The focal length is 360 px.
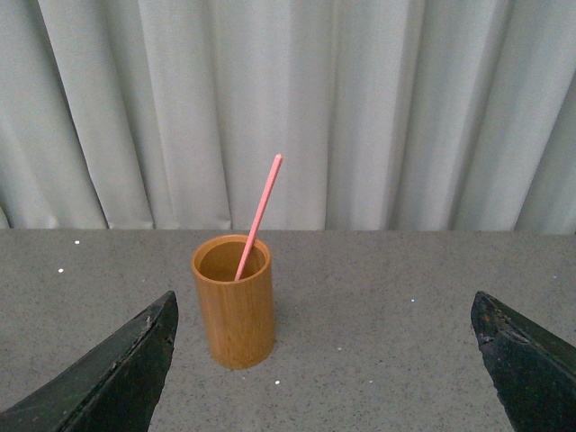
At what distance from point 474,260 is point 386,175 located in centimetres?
19.6

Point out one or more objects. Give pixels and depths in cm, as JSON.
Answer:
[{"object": "holder", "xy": [234, 301], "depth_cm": 34.6}]

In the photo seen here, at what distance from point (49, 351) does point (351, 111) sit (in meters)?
0.53

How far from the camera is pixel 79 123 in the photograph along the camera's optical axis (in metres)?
0.53

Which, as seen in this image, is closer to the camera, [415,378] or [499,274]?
[415,378]

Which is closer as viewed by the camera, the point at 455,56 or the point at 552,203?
the point at 455,56

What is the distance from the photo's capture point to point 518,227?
67.8cm

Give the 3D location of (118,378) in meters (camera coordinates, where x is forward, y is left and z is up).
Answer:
(0.070, 0.034, -0.031)

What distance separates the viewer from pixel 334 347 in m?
0.42

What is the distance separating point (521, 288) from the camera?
0.51 metres

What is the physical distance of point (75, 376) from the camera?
0.07 metres

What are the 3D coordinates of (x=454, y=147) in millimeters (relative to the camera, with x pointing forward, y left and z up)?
(579, -271, 119)

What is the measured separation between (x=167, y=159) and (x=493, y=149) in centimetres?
54.4

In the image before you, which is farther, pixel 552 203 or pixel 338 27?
pixel 552 203

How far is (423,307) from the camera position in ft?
1.58

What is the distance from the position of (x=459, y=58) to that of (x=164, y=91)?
433 millimetres

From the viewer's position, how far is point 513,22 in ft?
1.68

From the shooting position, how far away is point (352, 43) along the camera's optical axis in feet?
1.71
